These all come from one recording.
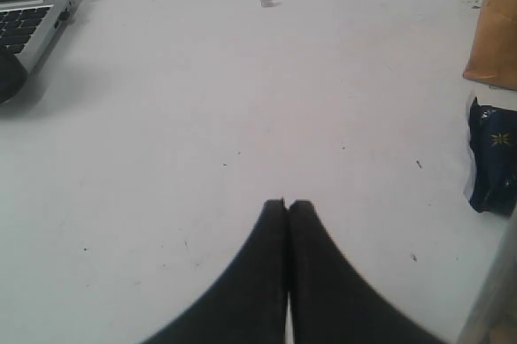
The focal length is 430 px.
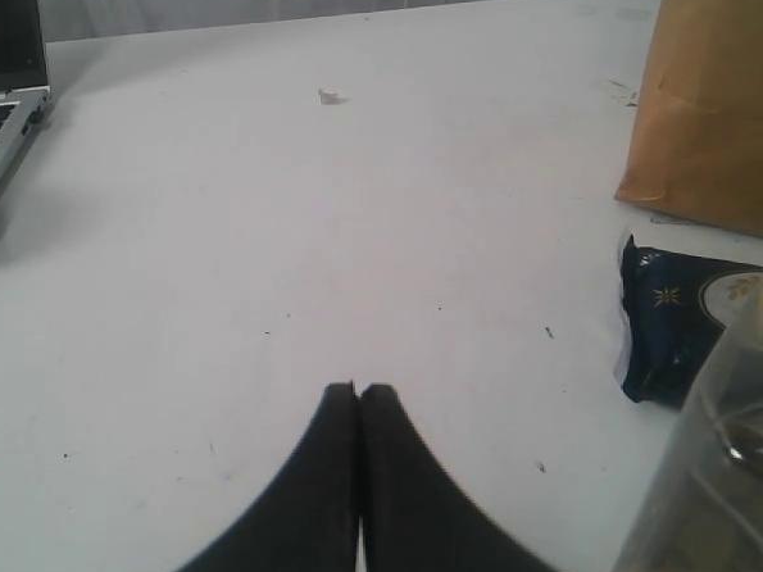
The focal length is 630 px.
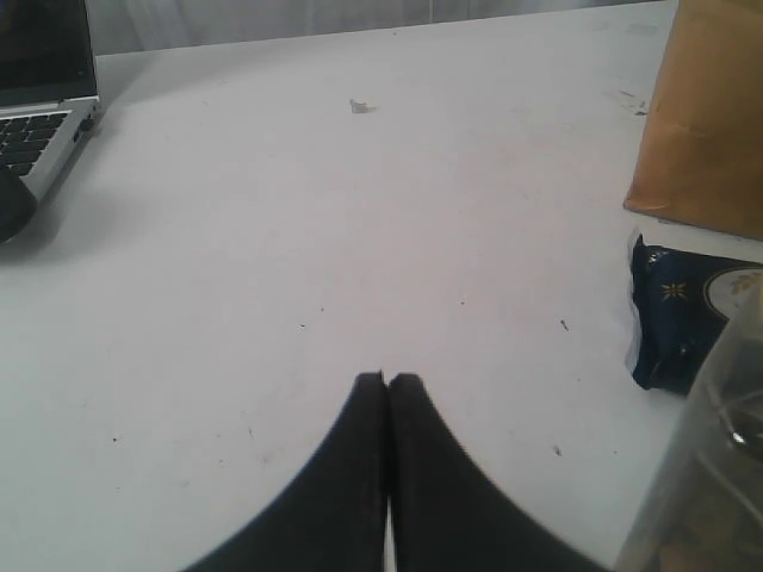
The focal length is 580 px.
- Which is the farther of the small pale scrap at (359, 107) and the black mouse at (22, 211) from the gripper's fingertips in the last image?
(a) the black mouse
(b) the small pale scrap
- b
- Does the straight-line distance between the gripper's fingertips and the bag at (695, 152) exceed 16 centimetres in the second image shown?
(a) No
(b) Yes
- b
